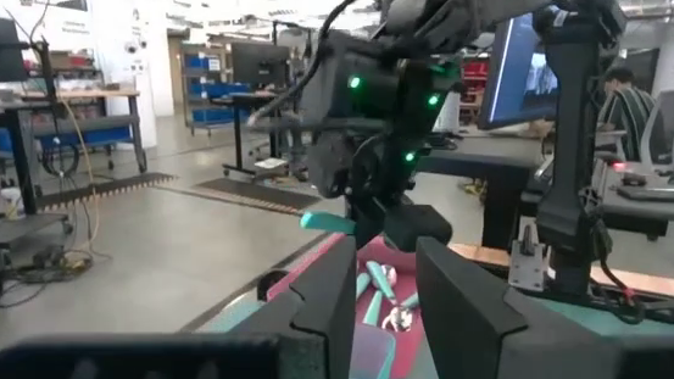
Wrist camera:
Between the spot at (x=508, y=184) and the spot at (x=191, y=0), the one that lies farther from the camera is the spot at (x=191, y=0).
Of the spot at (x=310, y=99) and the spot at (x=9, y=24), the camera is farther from the spot at (x=9, y=24).
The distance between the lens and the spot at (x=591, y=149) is 501 millimetres.
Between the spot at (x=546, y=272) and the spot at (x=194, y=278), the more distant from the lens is the spot at (x=194, y=278).
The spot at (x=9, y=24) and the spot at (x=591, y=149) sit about 3353 millimetres from each other.
